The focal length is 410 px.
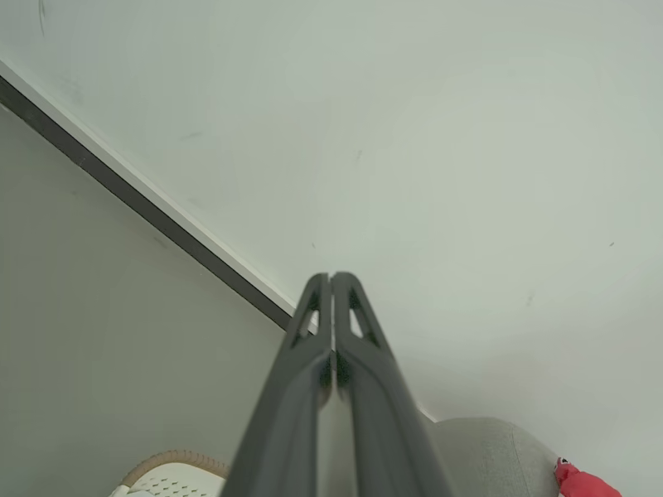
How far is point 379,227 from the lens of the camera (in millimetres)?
709

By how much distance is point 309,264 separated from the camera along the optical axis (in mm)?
765

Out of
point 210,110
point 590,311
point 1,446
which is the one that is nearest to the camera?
point 1,446

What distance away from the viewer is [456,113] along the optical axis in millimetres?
596

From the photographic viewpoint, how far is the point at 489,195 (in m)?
0.66

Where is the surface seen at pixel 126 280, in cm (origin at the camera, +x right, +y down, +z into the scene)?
(-33.1, 5.2, 64.2)

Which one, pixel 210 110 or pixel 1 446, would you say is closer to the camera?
pixel 1 446

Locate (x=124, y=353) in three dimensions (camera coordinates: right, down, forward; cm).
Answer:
(-30.0, 15.3, 57.4)

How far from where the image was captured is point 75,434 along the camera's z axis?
18.46 inches

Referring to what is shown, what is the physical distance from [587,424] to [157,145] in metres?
1.11

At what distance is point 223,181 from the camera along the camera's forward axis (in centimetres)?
68.6

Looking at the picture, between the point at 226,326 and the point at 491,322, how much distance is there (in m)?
0.52

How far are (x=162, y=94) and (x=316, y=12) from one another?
0.26 metres

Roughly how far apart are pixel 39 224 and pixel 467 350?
81.0 centimetres

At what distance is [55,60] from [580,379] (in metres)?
1.15

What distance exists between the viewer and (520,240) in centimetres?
70.2

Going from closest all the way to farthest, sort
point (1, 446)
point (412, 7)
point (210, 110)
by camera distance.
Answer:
point (1, 446) < point (412, 7) < point (210, 110)

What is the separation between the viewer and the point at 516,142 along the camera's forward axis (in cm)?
61.2

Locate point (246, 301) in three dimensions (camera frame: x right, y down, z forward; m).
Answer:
(-0.173, 0.109, 0.824)

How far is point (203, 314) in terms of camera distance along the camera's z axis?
28.54 inches

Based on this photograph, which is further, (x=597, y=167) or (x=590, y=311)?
(x=590, y=311)

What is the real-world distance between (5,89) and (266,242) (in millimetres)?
481

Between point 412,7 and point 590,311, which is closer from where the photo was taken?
point 412,7
